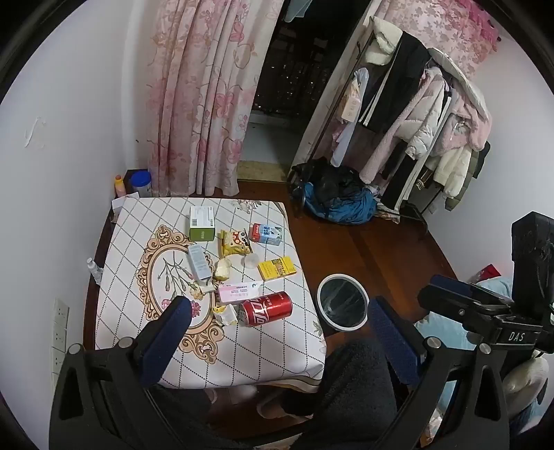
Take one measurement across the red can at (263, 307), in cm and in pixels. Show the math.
Real size ≈ 6.1 cm
Opposite edges: (261, 296), (267, 323)
Size in pixels = sqrt((267 - 261)^2 + (323 - 296)^2) = 28 px
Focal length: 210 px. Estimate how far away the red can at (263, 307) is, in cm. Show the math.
Depth = focal length * real size / size in pixels = 210 * 6.1 / 28 = 45.8 cm
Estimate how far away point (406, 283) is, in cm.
132.8
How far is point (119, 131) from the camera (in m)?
0.868
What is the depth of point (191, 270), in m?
0.509
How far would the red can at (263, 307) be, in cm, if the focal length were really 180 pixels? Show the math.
Depth = focal length * real size / size in pixels = 180 * 6.1 / 28 = 39.2 cm
